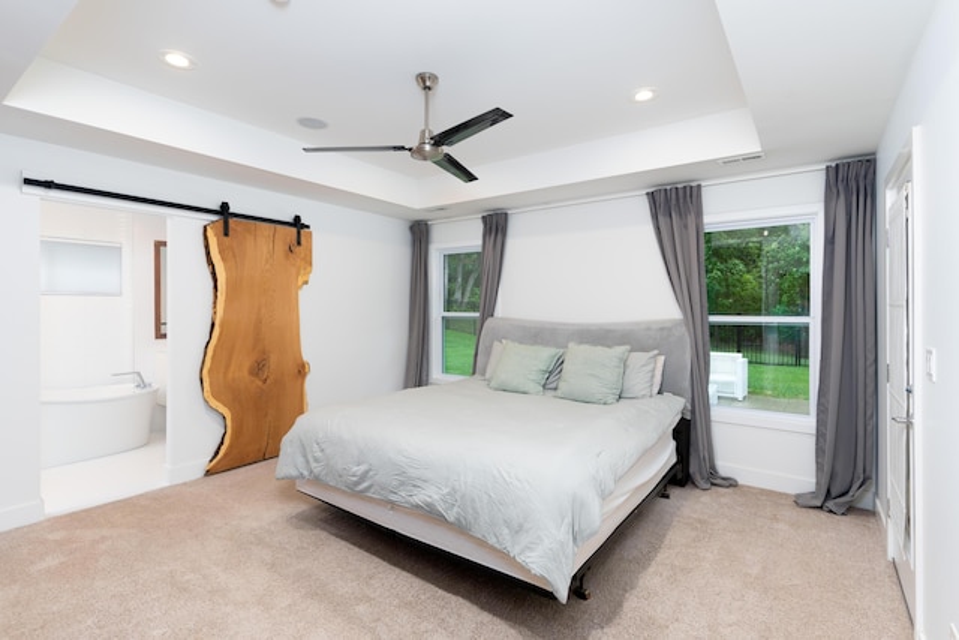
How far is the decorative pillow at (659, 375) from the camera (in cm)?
366.6
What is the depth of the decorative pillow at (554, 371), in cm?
387.3
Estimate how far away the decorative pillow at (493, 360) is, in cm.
437.1
